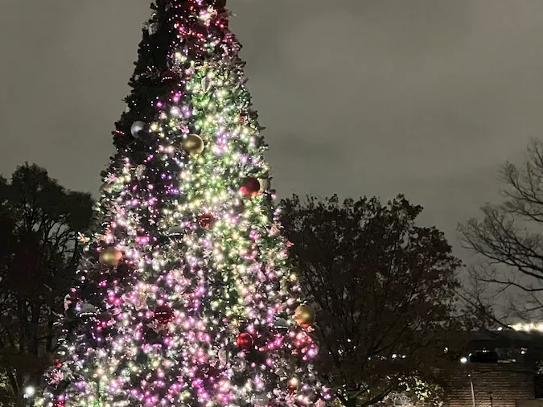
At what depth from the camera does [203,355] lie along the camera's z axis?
8.90 metres

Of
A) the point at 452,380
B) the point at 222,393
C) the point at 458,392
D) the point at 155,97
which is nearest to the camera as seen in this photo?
the point at 222,393

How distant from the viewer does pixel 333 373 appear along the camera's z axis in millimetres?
22787

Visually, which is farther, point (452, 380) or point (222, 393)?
point (452, 380)

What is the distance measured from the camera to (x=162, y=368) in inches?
346

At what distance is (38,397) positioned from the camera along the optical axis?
9.30 metres

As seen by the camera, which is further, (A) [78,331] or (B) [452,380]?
(B) [452,380]

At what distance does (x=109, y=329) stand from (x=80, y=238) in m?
1.96

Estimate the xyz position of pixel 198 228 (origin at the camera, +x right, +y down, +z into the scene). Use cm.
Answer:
(-103, 36, 951)

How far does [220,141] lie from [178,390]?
3634 millimetres

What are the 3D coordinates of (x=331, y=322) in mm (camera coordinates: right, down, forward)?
(2141, 4334, 24926)

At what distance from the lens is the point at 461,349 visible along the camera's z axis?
88.4 feet

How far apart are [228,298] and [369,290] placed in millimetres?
16412

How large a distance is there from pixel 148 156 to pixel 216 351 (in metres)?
3.11

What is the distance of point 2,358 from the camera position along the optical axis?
26.3 metres

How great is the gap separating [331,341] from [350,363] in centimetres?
117

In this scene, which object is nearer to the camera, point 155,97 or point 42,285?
point 155,97

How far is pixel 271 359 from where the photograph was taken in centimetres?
912

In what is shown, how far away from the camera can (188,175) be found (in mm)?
9827

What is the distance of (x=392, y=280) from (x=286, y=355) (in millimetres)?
16683

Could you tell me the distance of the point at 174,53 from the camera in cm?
1055

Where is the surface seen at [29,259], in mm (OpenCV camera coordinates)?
(-10028, 2307, 27435)

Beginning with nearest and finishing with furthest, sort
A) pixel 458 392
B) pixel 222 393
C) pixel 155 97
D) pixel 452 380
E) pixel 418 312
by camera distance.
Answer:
pixel 222 393
pixel 155 97
pixel 418 312
pixel 452 380
pixel 458 392
